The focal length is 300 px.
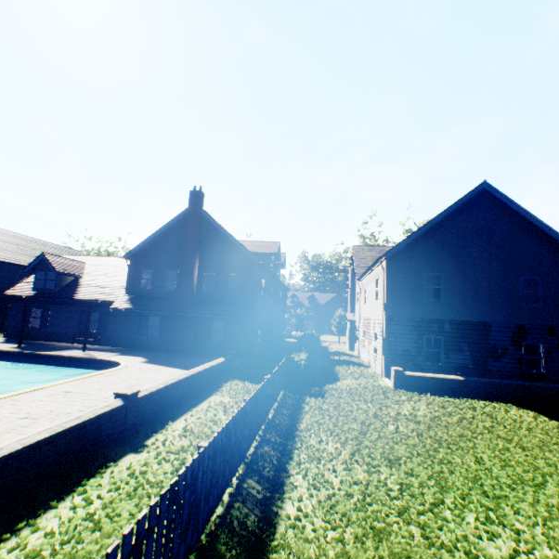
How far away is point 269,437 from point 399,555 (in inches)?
161

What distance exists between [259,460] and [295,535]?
2.23m

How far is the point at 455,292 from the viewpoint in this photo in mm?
16578

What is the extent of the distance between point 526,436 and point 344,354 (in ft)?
58.3

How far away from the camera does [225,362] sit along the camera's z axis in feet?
48.9

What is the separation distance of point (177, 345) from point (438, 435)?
1740cm

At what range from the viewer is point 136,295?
22.8 meters

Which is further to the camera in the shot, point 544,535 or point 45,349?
point 45,349

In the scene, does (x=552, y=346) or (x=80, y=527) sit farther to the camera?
(x=552, y=346)

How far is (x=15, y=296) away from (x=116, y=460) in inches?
988

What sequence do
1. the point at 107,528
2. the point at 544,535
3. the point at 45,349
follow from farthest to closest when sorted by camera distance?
1. the point at 45,349
2. the point at 544,535
3. the point at 107,528

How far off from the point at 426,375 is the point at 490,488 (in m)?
8.61

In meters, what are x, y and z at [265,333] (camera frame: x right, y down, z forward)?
(-1.27, 4.80, 26.08)

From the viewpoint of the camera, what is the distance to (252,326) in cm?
2134

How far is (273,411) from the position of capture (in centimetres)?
983

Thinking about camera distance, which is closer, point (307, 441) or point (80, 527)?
point (80, 527)

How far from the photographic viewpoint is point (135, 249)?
75.1 feet

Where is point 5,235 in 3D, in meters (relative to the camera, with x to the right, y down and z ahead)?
(-31.95, -5.10, 34.71)

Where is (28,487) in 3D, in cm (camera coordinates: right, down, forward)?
(-409, 340, 483)

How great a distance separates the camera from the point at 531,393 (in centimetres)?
1321

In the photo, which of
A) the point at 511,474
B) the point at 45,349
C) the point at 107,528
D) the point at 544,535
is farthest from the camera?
the point at 45,349

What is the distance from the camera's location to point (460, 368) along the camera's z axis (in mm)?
16031

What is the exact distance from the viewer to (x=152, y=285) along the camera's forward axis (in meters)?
22.7
